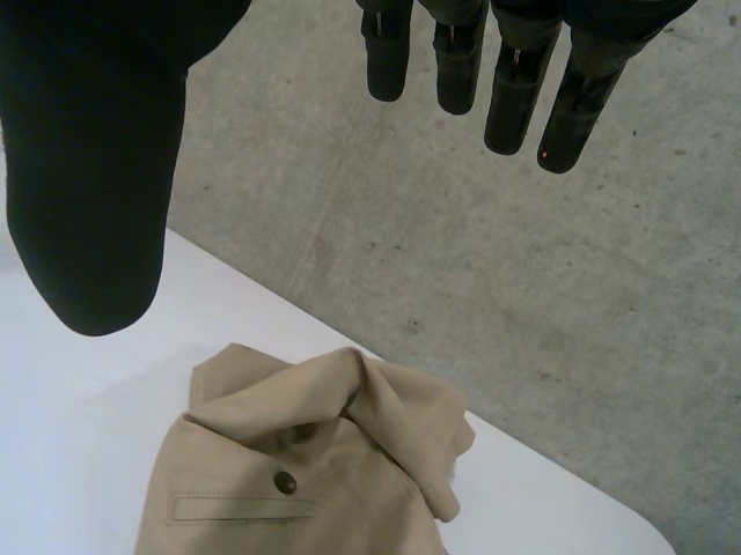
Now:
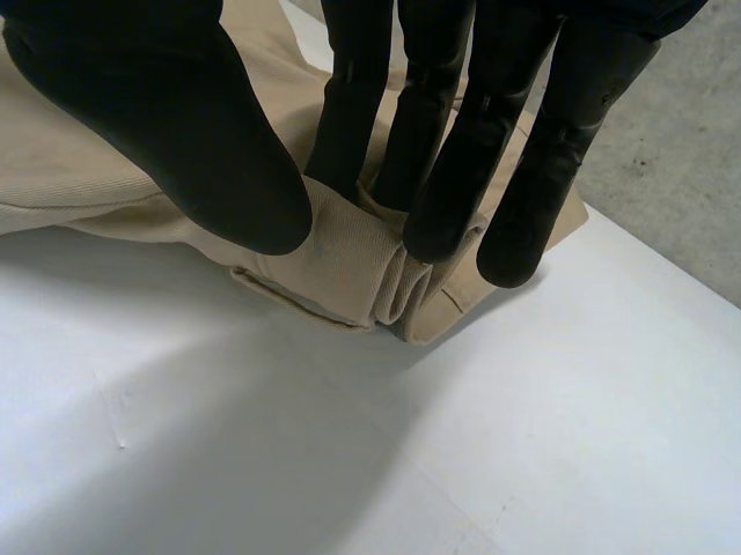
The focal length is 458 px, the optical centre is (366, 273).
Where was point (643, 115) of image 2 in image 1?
[407, 286]
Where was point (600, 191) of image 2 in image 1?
[389, 346]
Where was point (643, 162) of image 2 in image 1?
[415, 322]
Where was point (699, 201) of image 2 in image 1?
[460, 350]
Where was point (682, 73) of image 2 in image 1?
[426, 255]
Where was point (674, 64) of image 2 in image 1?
[419, 249]
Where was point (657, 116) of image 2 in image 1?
[416, 286]
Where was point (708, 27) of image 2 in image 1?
[434, 224]
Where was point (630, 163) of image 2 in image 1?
[406, 323]
